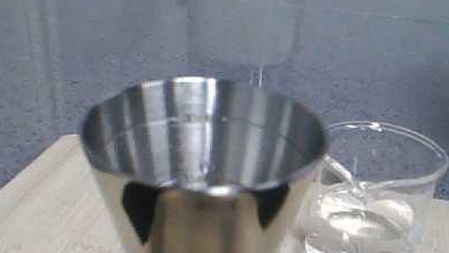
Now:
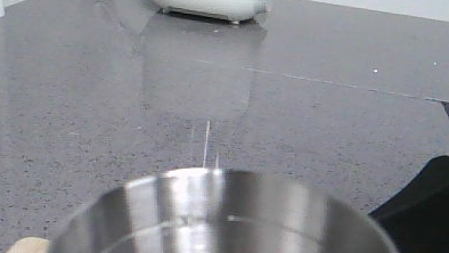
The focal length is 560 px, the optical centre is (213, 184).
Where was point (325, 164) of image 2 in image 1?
[358, 83]
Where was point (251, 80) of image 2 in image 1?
[289, 14]
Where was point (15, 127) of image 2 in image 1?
[61, 56]
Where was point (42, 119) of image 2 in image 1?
[86, 50]
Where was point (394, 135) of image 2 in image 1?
[433, 57]
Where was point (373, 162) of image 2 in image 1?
[408, 81]
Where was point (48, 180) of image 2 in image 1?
[91, 98]
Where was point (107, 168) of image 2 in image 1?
hidden
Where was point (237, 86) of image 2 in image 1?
[275, 19]
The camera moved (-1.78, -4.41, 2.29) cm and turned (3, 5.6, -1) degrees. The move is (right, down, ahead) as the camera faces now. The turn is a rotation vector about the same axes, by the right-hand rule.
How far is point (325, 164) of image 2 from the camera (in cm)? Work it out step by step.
Match in image 1: (358, 83)
Lens distortion: small
Without the rotation = (358, 83) rotated by (-3, -5.6, 1) degrees = (301, 117)
Shift in y = 117 - 164 = -47 px
Pixels from centre = 117 - 184 = -67 px
Depth = (focal length * move down - pixels from centre * move ahead) / shift = (560 * (-4.41) - (-67) * 2.29) / (-47) = (-2469.6 - (-153.43)) / (-47) = -2316.17 / (-47) = 49.3 cm
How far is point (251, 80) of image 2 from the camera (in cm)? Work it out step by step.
Match in image 1: (289, 14)
Lens distortion: small
Without the rotation = (289, 14) rotated by (-3, -5.6, 1) degrees = (236, 48)
Shift in y = 48 - 80 = -32 px
Pixels from centre = 48 - 184 = -136 px
Depth = (focal length * move down - pixels from centre * move ahead) / shift = (560 * (-4.41) - (-136) * 2.29) / (-32) = (-2469.6 - (-311.44)) / (-32) = -2158.16 / (-32) = 67.4 cm
